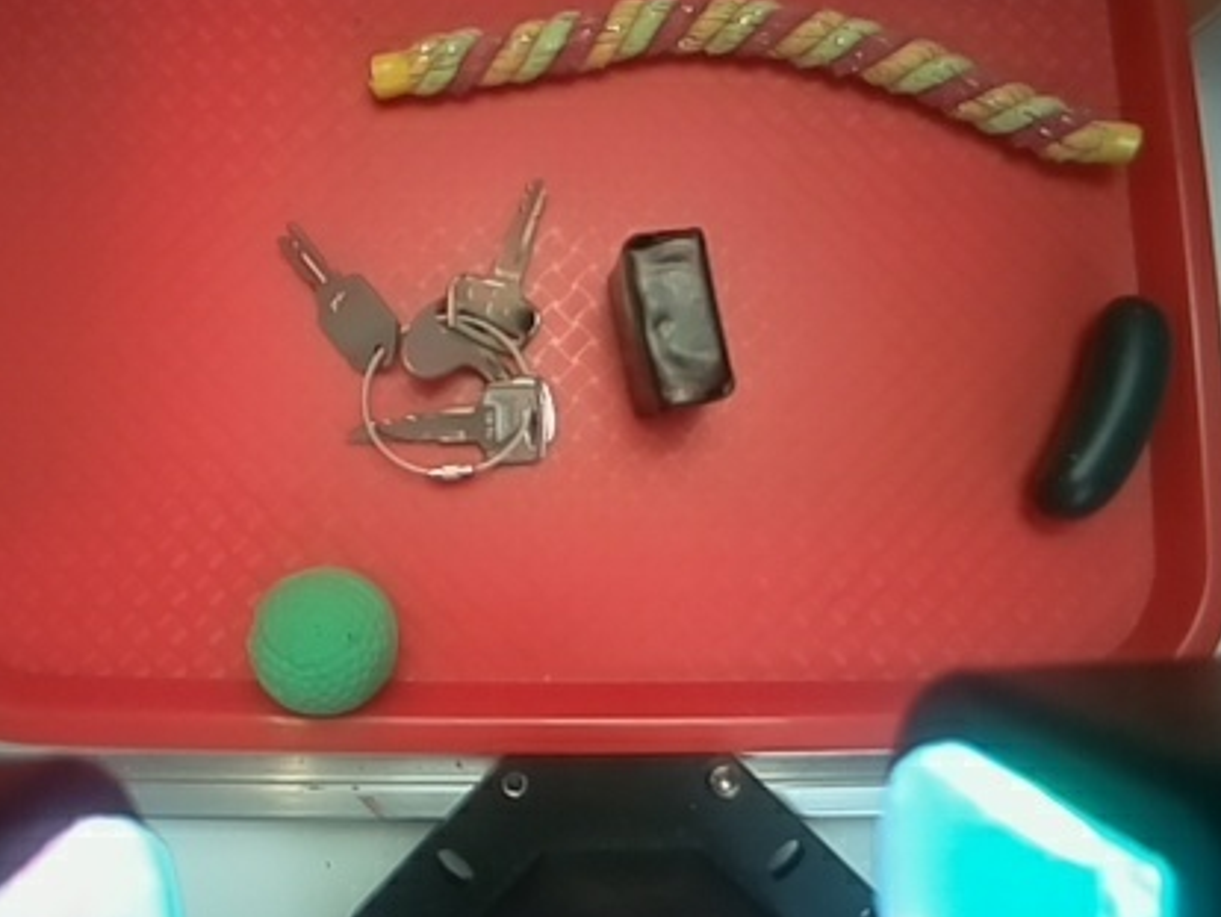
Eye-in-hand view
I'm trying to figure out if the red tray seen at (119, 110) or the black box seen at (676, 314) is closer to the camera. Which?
black box
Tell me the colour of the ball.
The ball is green.
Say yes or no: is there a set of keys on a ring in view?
Yes, there is a set of keys on a ring.
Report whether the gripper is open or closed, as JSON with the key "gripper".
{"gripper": "open"}
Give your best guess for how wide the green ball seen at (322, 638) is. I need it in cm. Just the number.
4.1
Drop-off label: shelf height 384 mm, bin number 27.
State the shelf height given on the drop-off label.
The shelf height on the label is 384 mm.
